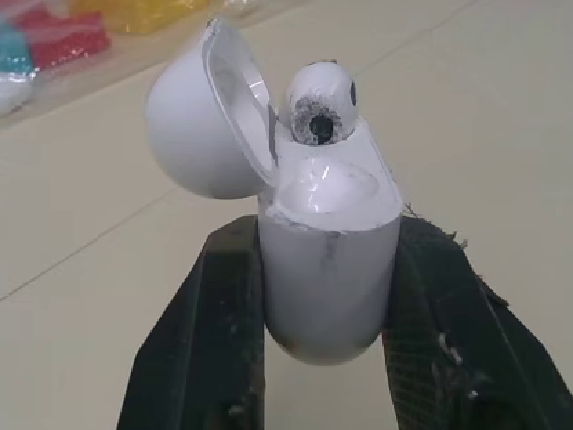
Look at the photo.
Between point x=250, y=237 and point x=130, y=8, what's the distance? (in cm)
Around 49.1 centimeters.
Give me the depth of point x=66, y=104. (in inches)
It's about 15.9 inches away.
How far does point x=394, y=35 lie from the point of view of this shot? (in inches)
Around 19.0 inches.
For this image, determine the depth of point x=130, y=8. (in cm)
Around 50.4 centimeters.
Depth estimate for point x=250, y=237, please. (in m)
Depth: 0.079 meters.
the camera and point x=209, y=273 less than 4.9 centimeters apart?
no
